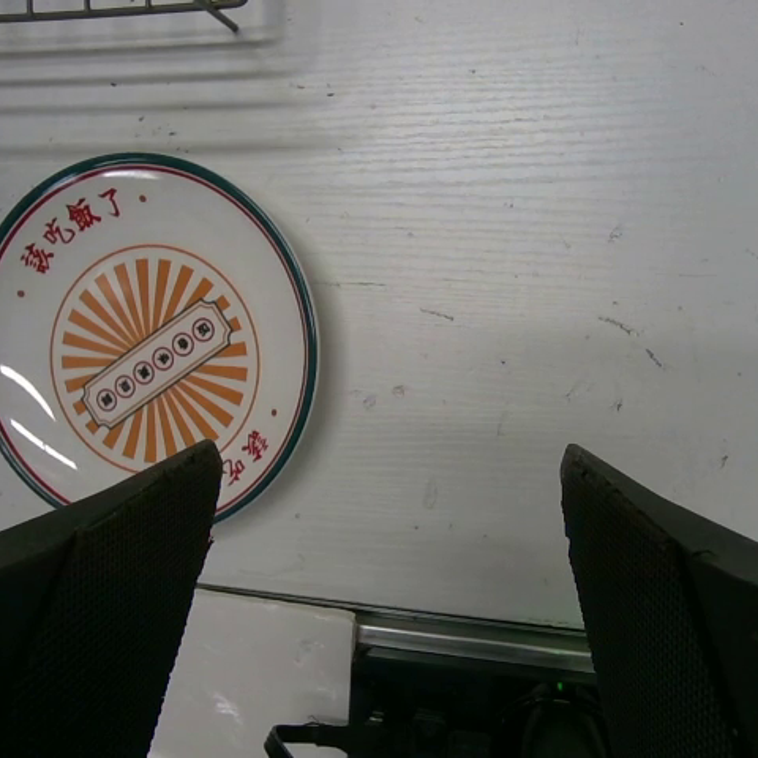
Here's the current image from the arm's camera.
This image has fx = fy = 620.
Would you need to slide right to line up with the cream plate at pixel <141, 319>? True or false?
False

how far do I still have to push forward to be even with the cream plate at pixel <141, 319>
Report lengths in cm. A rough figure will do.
~13 centimeters

